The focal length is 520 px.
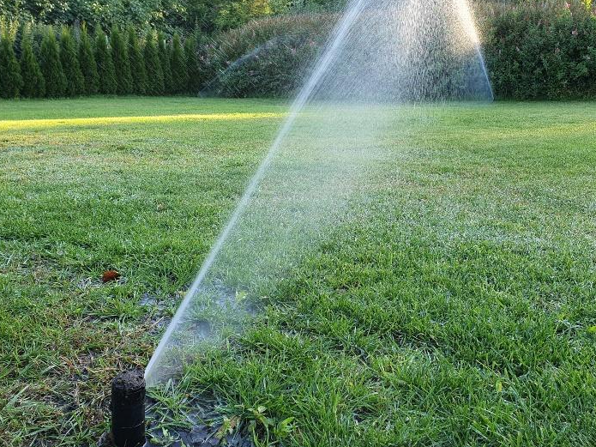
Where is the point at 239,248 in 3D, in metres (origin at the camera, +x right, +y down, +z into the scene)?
(-0.26, 0.11, 2.31)

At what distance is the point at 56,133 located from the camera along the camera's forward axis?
19.5 ft

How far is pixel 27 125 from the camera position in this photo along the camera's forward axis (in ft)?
22.0

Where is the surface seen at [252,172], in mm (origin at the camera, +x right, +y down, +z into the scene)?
(-341, -380, 3894)

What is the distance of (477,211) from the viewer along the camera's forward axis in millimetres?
2838

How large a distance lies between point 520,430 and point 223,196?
2321 mm

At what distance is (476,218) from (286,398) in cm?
176

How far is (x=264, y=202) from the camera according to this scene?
3082 millimetres

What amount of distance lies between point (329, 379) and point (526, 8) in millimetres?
11625

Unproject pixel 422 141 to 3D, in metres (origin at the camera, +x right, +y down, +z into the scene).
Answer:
(1.30, -0.86, 5.42)

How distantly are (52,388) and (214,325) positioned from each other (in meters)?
0.50

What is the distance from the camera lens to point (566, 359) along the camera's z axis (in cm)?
143

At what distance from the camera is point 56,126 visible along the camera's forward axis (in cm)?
665

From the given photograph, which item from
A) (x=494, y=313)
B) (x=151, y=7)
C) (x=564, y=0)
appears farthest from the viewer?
(x=151, y=7)

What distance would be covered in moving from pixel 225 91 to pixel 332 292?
13.0 metres

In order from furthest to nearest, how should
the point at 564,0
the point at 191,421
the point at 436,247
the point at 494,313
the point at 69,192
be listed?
the point at 564,0 → the point at 69,192 → the point at 436,247 → the point at 494,313 → the point at 191,421

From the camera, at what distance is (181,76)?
48.6ft

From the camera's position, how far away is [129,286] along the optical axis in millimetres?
1893

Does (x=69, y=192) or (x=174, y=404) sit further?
(x=69, y=192)

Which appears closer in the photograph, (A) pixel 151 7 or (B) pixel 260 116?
(B) pixel 260 116

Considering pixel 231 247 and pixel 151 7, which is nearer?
pixel 231 247

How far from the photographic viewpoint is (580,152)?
178 inches

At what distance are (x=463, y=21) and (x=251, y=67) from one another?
5450 mm
